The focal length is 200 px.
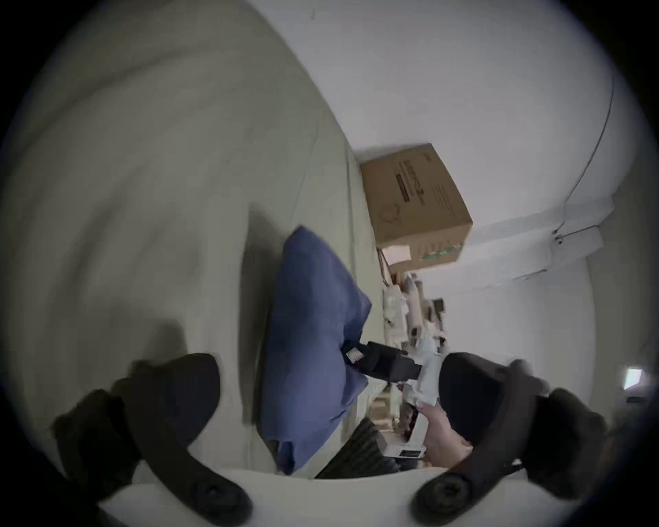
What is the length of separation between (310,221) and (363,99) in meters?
0.90

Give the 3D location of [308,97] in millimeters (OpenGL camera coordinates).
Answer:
(-62, 478, -423)

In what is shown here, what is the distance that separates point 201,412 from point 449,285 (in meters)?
3.40

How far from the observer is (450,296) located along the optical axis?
295.0 centimetres

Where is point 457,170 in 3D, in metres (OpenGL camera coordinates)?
(0.942, 0.695, -1.132)

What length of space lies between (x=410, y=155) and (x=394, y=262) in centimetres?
67.2

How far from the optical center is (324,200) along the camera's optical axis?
34.6cm

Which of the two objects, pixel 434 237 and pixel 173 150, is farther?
pixel 434 237

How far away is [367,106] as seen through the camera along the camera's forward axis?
763 mm

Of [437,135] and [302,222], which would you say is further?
[437,135]

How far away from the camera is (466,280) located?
2691mm

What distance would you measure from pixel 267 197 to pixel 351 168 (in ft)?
2.23

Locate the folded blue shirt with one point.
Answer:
(306, 321)

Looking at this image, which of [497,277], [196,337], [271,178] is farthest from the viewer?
[497,277]

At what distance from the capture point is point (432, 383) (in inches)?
8.78

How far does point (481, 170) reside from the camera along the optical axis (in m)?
1.09

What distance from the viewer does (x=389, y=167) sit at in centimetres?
103.6

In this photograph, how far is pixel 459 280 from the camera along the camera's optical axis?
2.74 m
